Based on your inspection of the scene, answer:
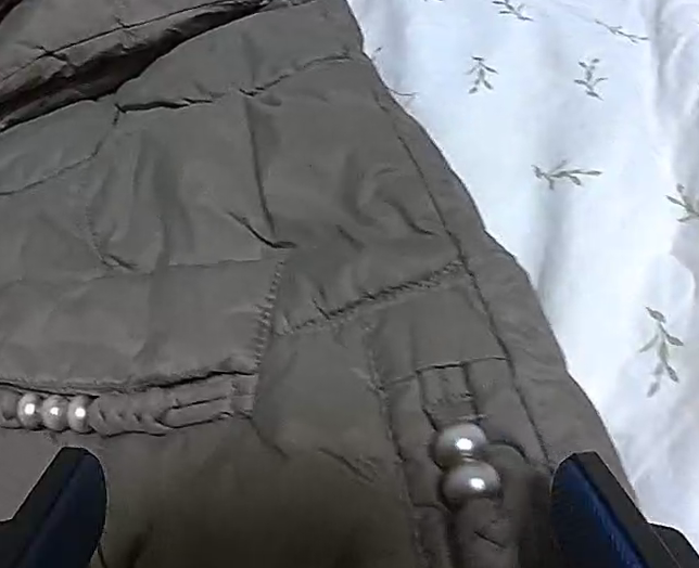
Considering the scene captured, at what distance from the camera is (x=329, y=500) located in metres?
0.143

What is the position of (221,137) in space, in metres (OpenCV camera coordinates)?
(-0.044, -0.051, 0.225)

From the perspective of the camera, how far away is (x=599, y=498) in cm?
9.7

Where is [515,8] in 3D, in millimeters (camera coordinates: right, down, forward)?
(80, -132, 293)

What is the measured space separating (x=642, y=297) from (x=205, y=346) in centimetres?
13.1

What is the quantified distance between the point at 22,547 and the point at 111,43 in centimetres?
26.0

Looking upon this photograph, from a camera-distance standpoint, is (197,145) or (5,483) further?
(197,145)

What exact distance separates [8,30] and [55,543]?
29.0cm

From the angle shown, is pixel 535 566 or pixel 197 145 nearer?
pixel 535 566

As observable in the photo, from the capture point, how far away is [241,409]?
0.556 ft

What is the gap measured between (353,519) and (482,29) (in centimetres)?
23.1

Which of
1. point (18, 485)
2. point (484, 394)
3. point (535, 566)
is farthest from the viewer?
point (18, 485)

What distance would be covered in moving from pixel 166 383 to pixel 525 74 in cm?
18.8

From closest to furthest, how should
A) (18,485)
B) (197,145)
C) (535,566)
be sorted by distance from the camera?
(535,566)
(18,485)
(197,145)

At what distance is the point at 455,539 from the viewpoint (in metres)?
0.129

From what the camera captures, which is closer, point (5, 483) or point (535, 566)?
point (535, 566)

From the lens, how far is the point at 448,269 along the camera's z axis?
0.165 metres

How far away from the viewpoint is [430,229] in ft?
0.570

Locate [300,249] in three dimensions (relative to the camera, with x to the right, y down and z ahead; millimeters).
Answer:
(-14, -10, 188)

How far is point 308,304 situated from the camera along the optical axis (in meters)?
0.175

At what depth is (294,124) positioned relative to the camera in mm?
214

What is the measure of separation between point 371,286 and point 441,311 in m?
0.020

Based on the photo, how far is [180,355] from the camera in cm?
18.5
